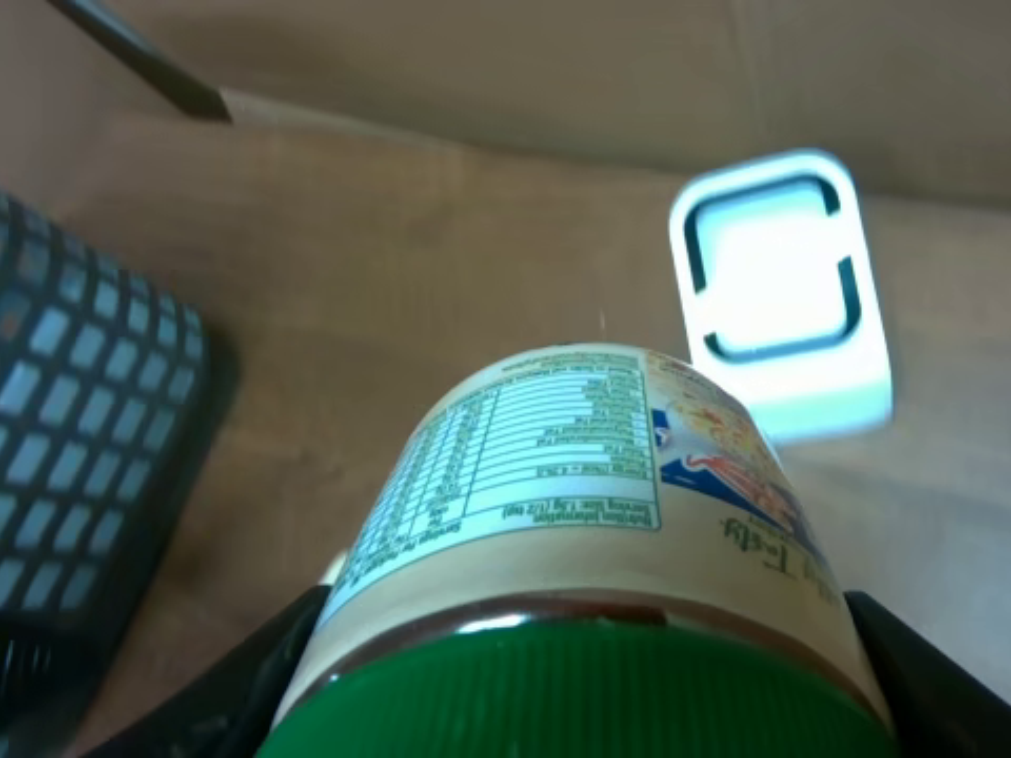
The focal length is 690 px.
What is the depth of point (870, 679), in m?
0.071
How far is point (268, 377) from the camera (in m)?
0.520
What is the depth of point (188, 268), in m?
0.603
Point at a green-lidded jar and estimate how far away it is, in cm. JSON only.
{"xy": [584, 609], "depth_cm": 6.1}
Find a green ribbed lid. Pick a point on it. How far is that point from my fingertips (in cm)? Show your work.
Where the fingertips would meet: at (607, 626), depth: about 9.5 cm
Green ribbed lid: at (580, 687), depth: about 5.5 cm
Forward = object depth - fingertip depth = 5.5 - 9.5 = -4.0 cm
Right of the fingertips: about -0.2 cm
Down from the fingertips: about -1.0 cm
Distance = sqrt(forward^2 + right^2 + down^2) = sqrt((-4.0)^2 + (-0.2)^2 + (-1.0)^2) = 4.1 cm
